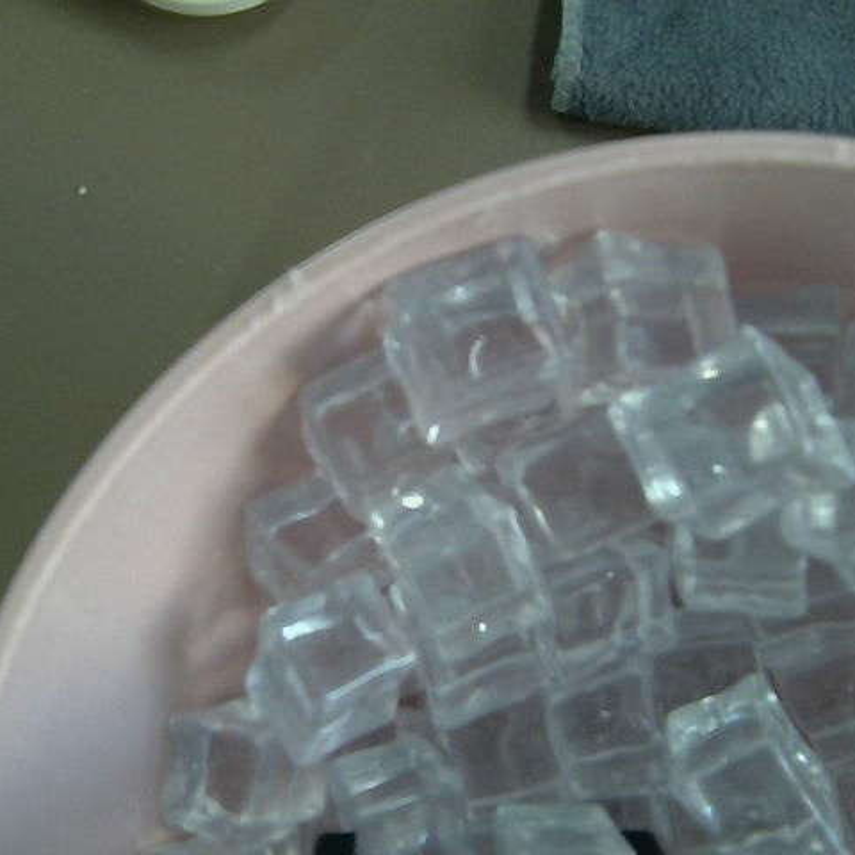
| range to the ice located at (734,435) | 6in |
